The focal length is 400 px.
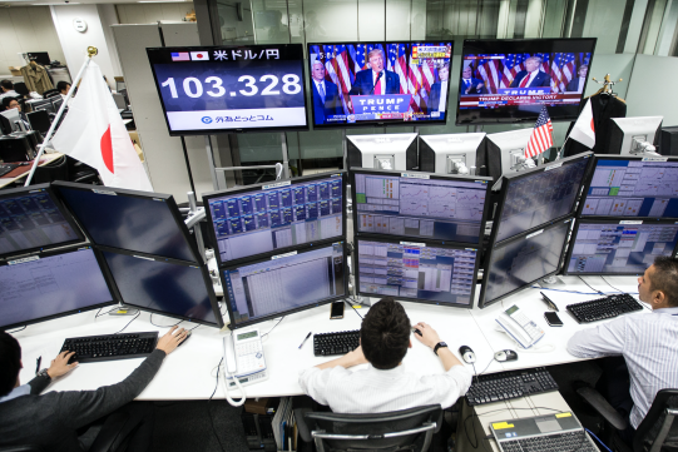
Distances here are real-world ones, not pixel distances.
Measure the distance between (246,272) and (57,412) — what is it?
2.70 ft

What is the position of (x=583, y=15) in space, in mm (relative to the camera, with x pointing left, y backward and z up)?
(-3292, -5169, 2830)

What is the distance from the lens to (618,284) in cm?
222

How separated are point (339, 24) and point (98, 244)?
13.2ft

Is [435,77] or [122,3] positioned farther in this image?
[122,3]

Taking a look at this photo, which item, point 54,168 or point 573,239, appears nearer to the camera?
point 573,239

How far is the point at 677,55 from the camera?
452cm

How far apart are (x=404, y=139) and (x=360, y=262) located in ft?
2.74

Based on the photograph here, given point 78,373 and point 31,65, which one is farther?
point 31,65

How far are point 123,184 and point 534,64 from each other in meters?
4.45

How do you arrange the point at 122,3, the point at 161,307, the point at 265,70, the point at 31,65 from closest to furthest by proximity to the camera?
1. the point at 161,307
2. the point at 265,70
3. the point at 31,65
4. the point at 122,3

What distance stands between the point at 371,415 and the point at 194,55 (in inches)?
152

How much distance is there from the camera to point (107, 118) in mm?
2424

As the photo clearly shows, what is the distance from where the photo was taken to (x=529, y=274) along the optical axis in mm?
2142

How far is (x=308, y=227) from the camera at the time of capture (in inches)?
75.0

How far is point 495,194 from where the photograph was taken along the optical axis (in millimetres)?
1976

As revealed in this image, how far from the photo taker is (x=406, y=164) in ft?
7.87

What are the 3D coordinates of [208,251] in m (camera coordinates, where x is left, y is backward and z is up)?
(0.76, -2.48, -0.15)

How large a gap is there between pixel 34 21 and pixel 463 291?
1526 cm

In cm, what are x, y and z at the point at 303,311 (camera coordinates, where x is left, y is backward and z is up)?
(18, -218, -46)

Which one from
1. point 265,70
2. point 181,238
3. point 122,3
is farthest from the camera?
point 122,3

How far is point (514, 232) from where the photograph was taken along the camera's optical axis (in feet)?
6.26

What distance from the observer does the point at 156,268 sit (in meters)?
1.99
